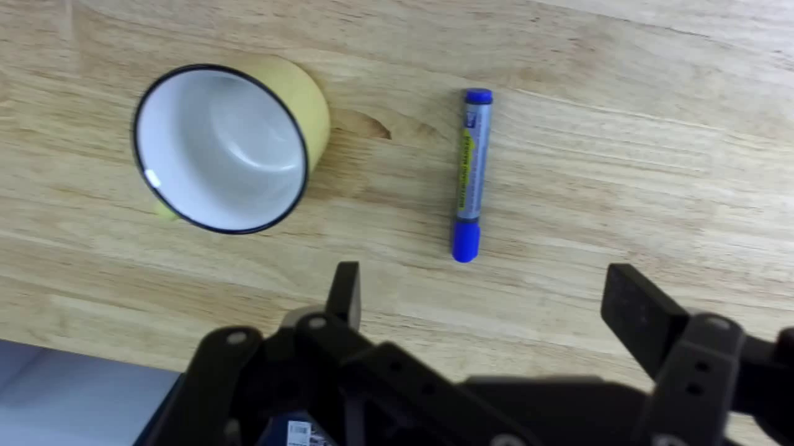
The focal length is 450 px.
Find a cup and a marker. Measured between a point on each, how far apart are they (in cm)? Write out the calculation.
Cup: at (219, 148), depth ≈ 32.1 cm
Marker: at (472, 173), depth ≈ 31.3 cm
Offset across the image ≈ 17.8 cm
Depth offset = 32.1 − 31.3 = 0.8 cm
Straight-line distance = √(offset across the image² + depth offset²) = √(17.8² + 0.8²) = 17.8 cm
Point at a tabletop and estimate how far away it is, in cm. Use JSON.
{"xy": [670, 186], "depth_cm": 32.3}
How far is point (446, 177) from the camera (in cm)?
33.4
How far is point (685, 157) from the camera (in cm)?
31.3
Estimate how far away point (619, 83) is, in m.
0.295
